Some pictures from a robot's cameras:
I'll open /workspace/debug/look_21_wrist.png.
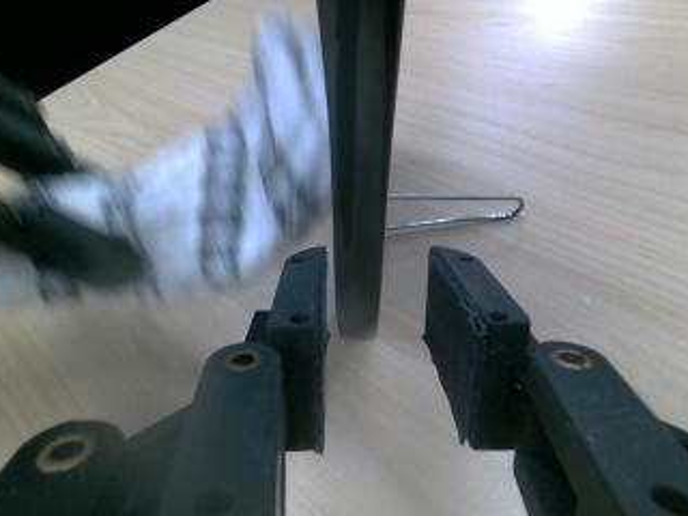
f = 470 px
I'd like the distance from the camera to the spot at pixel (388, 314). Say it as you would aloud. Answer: Twenty-one centimetres
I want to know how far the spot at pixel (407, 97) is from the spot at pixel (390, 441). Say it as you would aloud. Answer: Twenty-three centimetres
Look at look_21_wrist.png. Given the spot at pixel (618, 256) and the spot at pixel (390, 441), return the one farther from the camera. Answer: The spot at pixel (618, 256)
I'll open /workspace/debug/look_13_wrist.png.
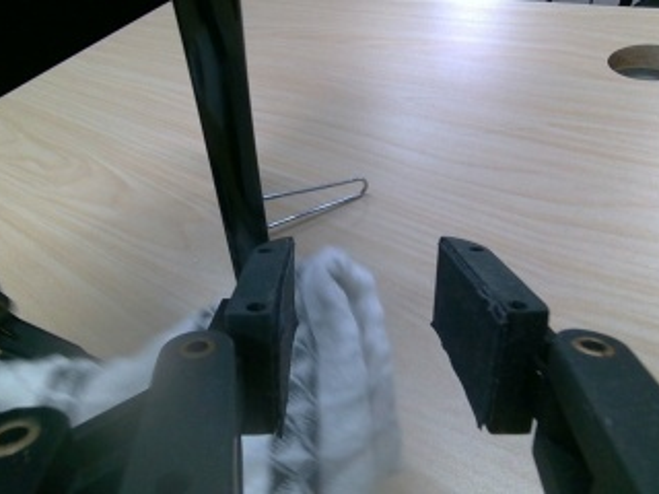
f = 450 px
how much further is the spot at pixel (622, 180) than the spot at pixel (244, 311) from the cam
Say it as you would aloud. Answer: Seventeen centimetres
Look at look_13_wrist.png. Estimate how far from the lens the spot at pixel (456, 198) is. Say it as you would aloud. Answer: Twenty-five centimetres
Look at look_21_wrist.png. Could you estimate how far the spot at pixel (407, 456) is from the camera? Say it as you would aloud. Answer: Seventeen centimetres
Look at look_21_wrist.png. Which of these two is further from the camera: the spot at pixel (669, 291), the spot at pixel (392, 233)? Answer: The spot at pixel (392, 233)
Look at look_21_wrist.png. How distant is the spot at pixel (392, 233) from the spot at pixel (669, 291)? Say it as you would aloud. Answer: Twelve centimetres
